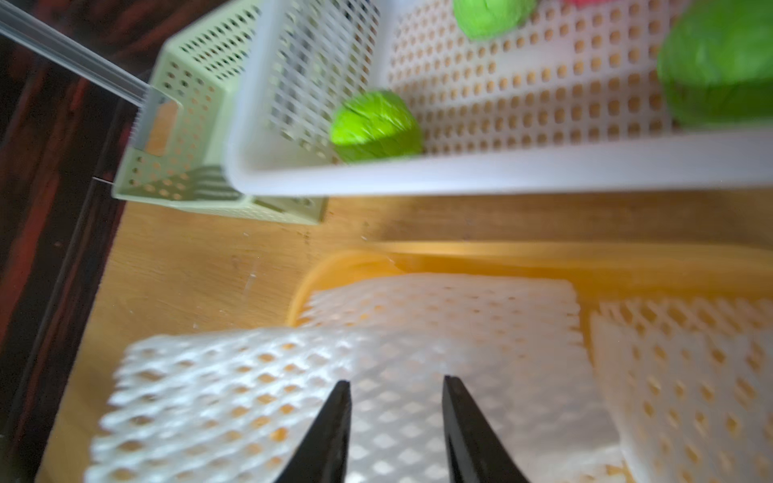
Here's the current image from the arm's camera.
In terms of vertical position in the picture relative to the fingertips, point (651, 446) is further down.
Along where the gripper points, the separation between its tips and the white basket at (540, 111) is 14 cm.
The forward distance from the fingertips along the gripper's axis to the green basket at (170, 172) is 31 cm.
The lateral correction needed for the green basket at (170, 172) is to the left.
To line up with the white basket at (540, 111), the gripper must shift right.
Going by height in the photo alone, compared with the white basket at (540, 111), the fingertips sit lower.
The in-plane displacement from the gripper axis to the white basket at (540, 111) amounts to 10 cm right and 8 cm up.
